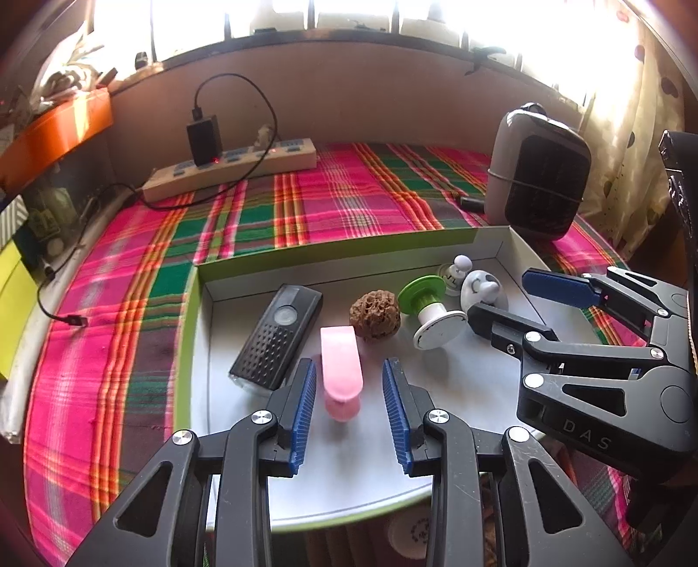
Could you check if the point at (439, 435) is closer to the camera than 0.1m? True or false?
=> True
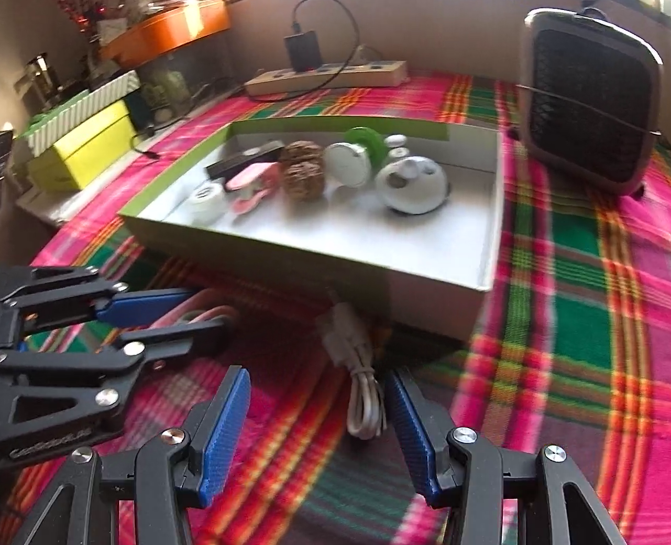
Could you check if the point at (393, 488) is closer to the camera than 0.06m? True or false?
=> False
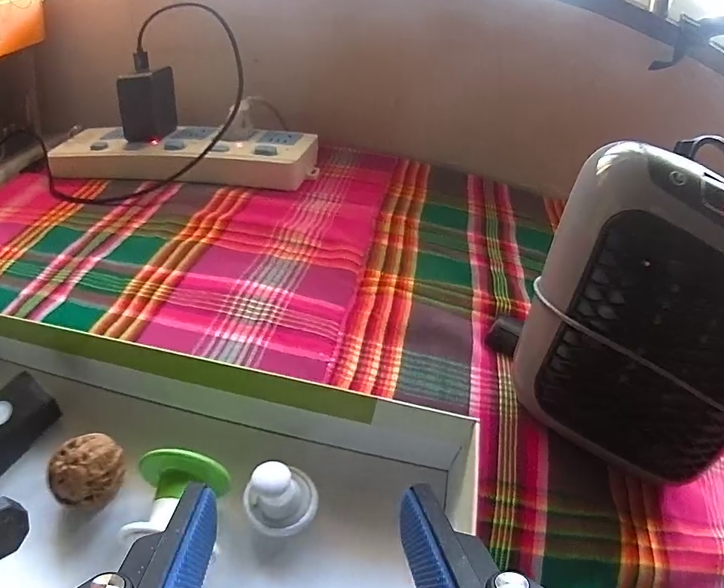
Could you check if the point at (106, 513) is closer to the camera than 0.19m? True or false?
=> True
